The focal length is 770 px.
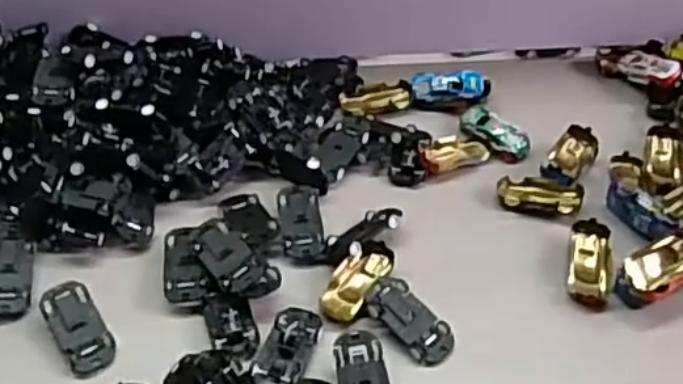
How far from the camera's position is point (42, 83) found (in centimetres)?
59.1

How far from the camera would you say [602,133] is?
64.2 cm

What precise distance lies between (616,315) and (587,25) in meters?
0.96

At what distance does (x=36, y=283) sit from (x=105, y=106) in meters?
0.14

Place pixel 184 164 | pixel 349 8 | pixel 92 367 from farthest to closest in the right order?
pixel 349 8 → pixel 184 164 → pixel 92 367

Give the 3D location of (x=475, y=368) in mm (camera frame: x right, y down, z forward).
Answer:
(84, 111, 492)

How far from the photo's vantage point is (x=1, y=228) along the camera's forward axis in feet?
1.79

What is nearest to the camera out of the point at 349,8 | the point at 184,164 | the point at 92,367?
the point at 92,367

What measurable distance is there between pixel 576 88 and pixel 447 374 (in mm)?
327

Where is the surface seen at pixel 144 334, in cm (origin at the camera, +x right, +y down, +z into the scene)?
(-12.6, 9.2, 50.2)

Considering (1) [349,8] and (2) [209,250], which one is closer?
(2) [209,250]

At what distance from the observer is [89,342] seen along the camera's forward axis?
0.49 metres

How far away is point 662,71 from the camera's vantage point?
665 mm

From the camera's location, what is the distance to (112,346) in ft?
1.61

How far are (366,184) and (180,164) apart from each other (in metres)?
0.14

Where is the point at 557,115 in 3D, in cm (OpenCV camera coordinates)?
(18.8, -6.6, 66.6)

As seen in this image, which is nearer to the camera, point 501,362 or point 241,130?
point 501,362

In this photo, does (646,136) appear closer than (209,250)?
No

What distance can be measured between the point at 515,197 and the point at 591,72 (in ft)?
0.66

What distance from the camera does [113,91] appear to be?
595 millimetres

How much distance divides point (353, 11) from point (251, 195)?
91.5 centimetres

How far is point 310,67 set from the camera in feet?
2.26

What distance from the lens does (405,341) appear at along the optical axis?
0.49 m
